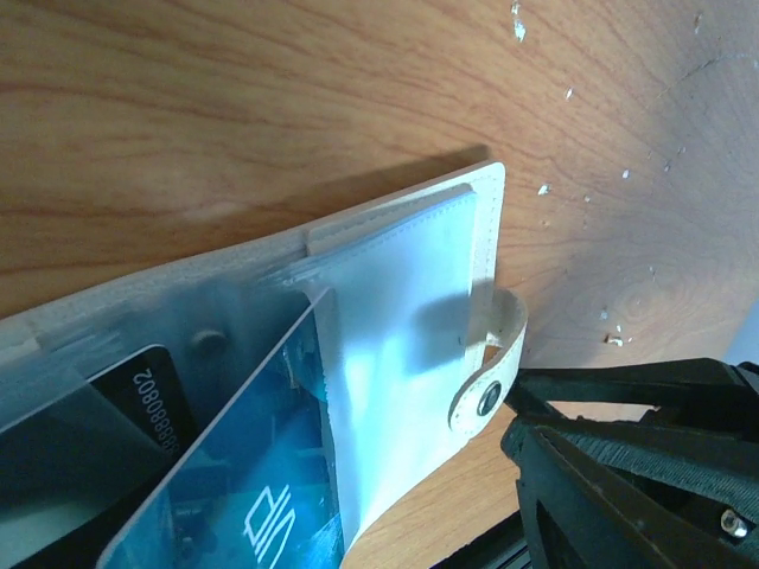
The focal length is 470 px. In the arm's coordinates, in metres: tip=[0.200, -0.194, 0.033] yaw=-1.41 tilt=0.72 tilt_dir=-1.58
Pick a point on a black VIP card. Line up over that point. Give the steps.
Black VIP card: pixel (144, 385)
Where the gripper would land: (342, 418)
Offset right in the picture: about -0.034 m
Offset up in the picture: about 0.028 m
Picture right, in the arm's axes = (cos(yaw), sin(yaw)) = (cos(-1.41), sin(-1.41)) = (0.160, -0.987)
Picture up, in the arm's axes = (-sin(yaw), cos(yaw)) = (0.987, 0.160)
Move = offset right * picture right + offset up * picture up = -0.034 * (0.160, -0.987) + 0.028 * (0.987, 0.160) = (0.022, 0.038) m
New position = tip + move = (0.200, -0.194) + (0.022, 0.038) = (0.222, -0.156) m
Length of the move = sqrt(0.022^2 + 0.038^2) = 0.044 m
Lined up to begin with (within 0.02 m)? 0.044 >= 0.02, so no
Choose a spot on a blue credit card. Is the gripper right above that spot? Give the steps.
Blue credit card: pixel (249, 500)
Where the gripper would land: (342, 418)
Offset right in the picture: about -0.027 m
Offset up in the picture: about 0.009 m (measured parallel to the ground, though from here the point appears below the landing spot)
Picture right, in the arm's axes = (cos(yaw), sin(yaw)) = (cos(-1.41), sin(-1.41)) = (0.160, -0.987)
Picture up, in the arm's axes = (-sin(yaw), cos(yaw)) = (0.987, 0.160)
Move = offset right * picture right + offset up * picture up = -0.027 * (0.160, -0.987) + 0.009 * (0.987, 0.160) = (0.005, 0.028) m
New position = tip + move = (0.200, -0.194) + (0.005, 0.028) = (0.205, -0.166) m
Length of the move = sqrt(0.005^2 + 0.028^2) = 0.028 m
Lined up (within 0.02 m)? 0.028 >= 0.02, so no
